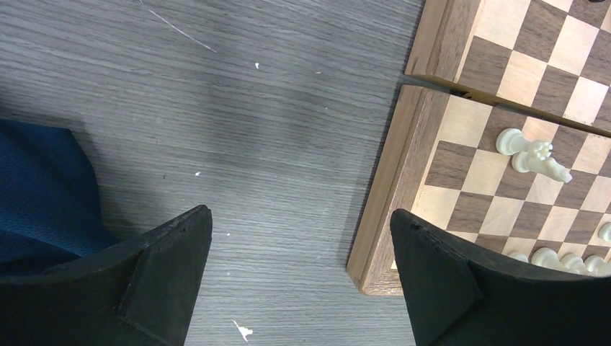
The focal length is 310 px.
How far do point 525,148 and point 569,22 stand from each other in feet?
0.271

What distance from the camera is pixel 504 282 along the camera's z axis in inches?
2.50

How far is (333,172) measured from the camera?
0.691 ft

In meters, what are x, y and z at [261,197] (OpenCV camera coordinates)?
(-0.028, 0.014, 0.203)

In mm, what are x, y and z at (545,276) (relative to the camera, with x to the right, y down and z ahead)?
(49, 21, 62)

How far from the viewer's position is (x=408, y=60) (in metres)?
0.197

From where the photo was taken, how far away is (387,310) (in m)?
0.263

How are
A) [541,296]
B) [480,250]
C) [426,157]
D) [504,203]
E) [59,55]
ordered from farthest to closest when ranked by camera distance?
1. [504,203]
2. [426,157]
3. [59,55]
4. [480,250]
5. [541,296]

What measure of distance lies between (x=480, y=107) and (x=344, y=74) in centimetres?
8.6

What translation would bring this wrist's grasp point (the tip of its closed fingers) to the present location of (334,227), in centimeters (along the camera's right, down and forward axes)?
(2.4, 2.0, 7.4)

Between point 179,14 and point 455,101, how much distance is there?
16.2 centimetres

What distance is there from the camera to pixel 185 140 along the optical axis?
0.180 meters

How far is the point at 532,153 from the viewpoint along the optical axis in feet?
0.601

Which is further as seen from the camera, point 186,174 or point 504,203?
point 504,203

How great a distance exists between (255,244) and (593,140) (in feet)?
0.837

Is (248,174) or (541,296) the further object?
(248,174)

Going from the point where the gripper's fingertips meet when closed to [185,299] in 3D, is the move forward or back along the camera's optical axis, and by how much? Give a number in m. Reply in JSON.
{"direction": "back", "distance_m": 0.034}

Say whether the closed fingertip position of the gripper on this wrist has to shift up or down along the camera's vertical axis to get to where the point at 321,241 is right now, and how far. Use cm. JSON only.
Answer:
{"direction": "down", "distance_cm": 3.0}

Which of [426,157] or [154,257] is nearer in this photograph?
[154,257]

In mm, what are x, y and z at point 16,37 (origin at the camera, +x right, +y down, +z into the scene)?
(-136, -65, 146)

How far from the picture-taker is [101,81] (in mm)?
160

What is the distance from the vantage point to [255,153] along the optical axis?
0.193m

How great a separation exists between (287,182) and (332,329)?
135 millimetres

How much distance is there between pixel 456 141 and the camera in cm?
19.4

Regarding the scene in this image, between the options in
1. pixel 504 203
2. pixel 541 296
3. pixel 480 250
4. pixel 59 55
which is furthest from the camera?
pixel 504 203

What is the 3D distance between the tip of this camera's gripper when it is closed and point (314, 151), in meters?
0.063
